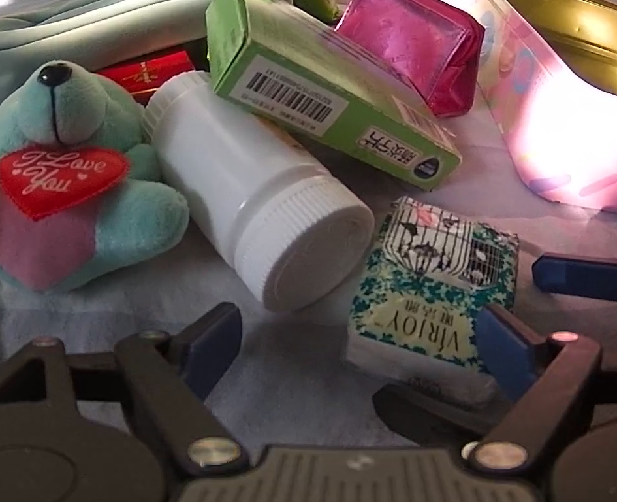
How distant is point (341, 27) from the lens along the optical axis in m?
0.314

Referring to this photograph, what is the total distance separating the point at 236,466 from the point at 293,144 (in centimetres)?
13.5

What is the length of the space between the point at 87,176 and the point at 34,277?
0.134 ft

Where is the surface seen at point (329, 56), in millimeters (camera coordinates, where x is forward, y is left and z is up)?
(201, -8, 84)

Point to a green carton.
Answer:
[322, 79]

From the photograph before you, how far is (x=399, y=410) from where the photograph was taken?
0.144 meters

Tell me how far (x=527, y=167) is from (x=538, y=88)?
1.80 inches

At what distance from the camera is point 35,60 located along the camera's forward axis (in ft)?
0.720

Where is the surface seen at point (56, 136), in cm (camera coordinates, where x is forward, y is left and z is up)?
(15.6, 9.2, 3.8)

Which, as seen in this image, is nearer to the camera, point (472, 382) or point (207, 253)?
point (472, 382)

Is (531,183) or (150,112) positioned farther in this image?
(531,183)

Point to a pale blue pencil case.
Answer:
(121, 19)

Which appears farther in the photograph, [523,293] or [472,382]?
[523,293]

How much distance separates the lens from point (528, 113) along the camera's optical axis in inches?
10.06

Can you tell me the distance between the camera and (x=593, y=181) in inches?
9.30

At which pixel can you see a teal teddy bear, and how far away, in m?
(55, 169), 0.149 m

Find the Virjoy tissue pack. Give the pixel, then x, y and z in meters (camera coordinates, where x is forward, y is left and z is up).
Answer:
(434, 293), at (0.168, -0.044, -0.016)

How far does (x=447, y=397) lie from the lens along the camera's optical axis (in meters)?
0.159

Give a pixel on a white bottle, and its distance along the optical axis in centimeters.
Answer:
(257, 189), 16.2 centimeters

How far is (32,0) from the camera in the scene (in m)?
0.377

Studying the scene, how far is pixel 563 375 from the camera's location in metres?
0.080

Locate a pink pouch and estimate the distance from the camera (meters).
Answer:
(414,46), 0.271 meters

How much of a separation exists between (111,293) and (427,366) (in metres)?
0.120
